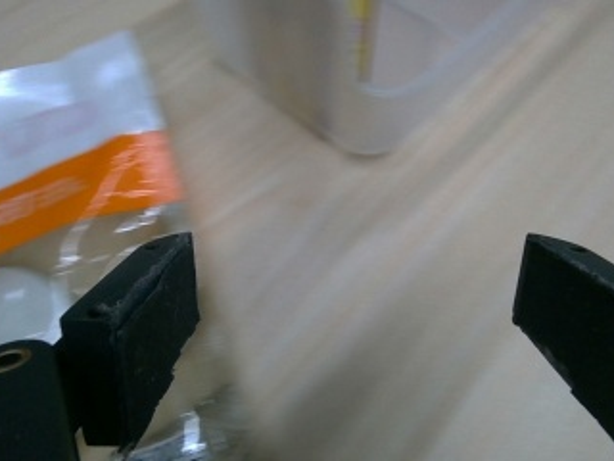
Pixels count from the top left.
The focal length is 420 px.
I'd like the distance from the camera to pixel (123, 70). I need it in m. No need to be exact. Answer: 0.21 m
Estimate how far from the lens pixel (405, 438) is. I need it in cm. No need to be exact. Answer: 15 cm
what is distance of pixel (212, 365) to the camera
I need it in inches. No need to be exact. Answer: 6 in
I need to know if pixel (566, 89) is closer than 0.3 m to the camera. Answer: yes
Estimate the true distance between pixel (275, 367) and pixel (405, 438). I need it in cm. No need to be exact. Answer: 5 cm
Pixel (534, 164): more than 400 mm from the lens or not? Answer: no
